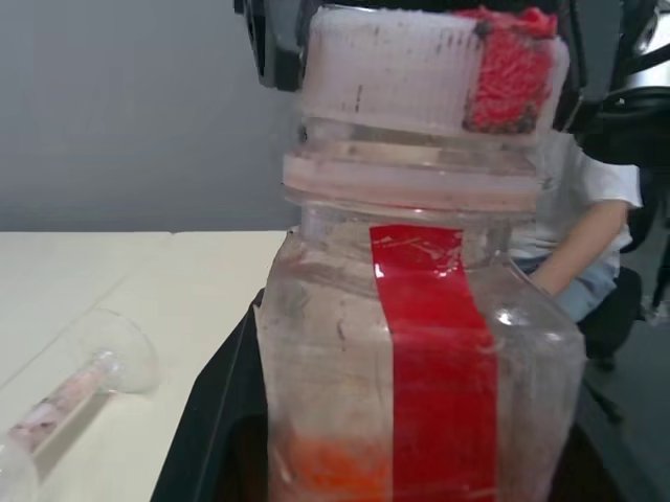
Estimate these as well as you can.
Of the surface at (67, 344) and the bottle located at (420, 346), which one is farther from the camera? The surface at (67, 344).
